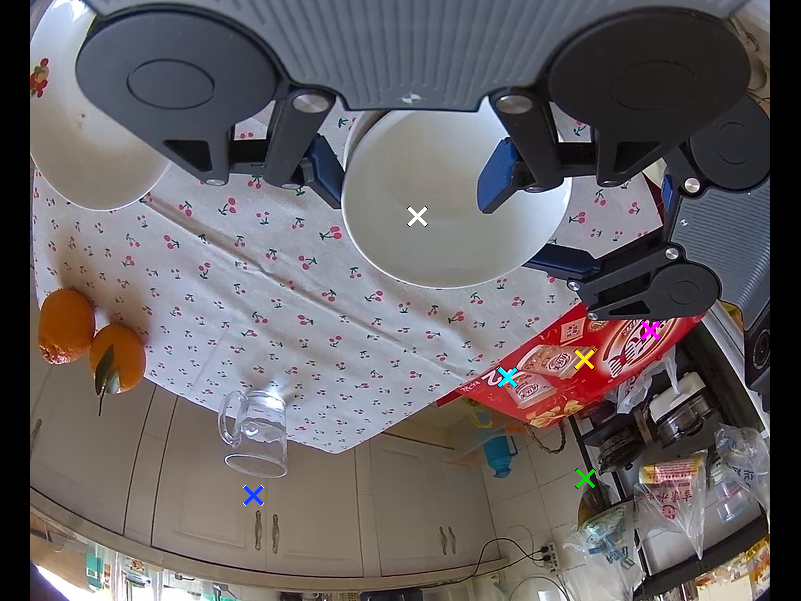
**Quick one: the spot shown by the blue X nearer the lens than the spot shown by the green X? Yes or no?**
yes

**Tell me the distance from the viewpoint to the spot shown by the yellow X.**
about 48.8 centimetres

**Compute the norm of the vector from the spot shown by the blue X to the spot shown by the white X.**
about 113.6 centimetres

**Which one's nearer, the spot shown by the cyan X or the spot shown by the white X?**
the spot shown by the white X

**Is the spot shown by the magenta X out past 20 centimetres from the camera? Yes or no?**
yes

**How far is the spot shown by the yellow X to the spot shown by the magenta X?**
about 13.3 centimetres

